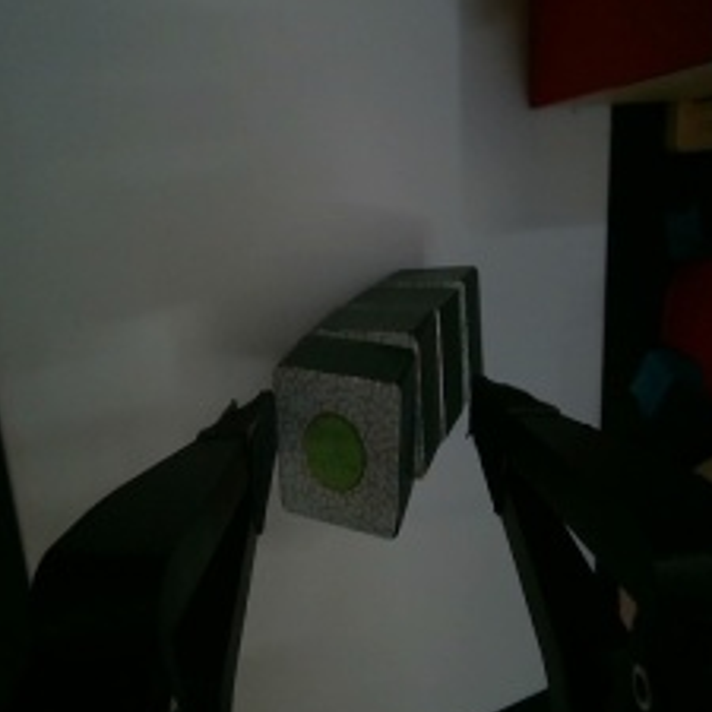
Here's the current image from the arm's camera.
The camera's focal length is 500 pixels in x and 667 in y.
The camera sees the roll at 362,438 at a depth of 5.4 in.
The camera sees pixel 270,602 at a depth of 8.8 in.
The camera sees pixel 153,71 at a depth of 6.8 in.
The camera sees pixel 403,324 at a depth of 6.1 in.
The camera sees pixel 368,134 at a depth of 8.0 in.
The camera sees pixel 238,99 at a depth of 7.2 in.
